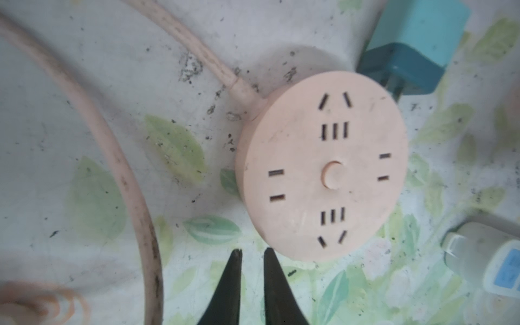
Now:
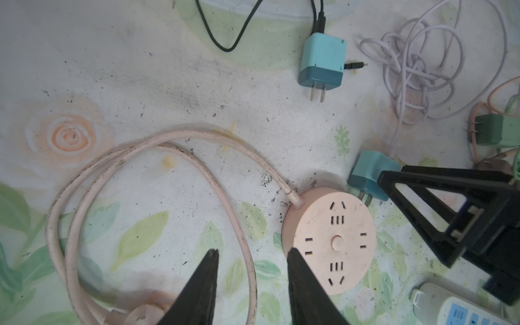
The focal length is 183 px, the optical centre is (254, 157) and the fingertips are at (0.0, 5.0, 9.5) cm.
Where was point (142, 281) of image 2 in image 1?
out of view
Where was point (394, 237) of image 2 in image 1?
[430, 163]
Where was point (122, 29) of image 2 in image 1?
out of view
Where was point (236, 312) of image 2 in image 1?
[171, 294]
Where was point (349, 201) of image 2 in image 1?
[359, 91]
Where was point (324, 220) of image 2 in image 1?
[306, 134]
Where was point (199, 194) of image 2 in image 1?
[43, 104]
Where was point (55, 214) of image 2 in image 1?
out of view
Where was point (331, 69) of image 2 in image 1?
out of view
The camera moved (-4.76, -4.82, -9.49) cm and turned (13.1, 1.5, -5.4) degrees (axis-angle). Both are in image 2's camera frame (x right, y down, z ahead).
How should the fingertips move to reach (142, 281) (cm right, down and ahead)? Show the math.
In image 1: out of view, so can't triangulate
Depth by eye ≈ 17.2 cm
Right of the camera ≈ -10.6 cm
Down from the camera ≈ 10.9 cm
From the fingertips = (right, down, depth) − fingertips = (-10.6, 10.9, 17.2) − (0.0, 5.0, 9.5) = (-10.6, 5.9, 7.7) cm
Is that point where the fingertips would close? no
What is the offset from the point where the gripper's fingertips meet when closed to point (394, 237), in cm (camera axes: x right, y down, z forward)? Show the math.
In image 1: (430, 163)
Lens distortion: small
With the camera's turn undone = (430, 163) rotated by (-13.1, -1.5, 5.4) degrees = (425, 222)
Parallax in x = 425 − 394 = 31 px
Pixels from centre = 425 − 254 = 171 px
Depth = (focal length × move right − pixels from centre × move ahead) / parallax = (183 × (-4.76) − 171 × (-9.49)) / 31 = (-871.08 − (-1622.79)) / 31 = 751.71 / 31 = 24.2 cm
Right of the camera ≈ 18.6 cm
Down from the camera ≈ 10.0 cm
From the fingertips = (right, down, depth) − fingertips = (18.6, 10.0, 24.2) − (0.0, 5.0, 9.5) = (18.6, 5.0, 14.7) cm
Is that point where the fingertips would close? no
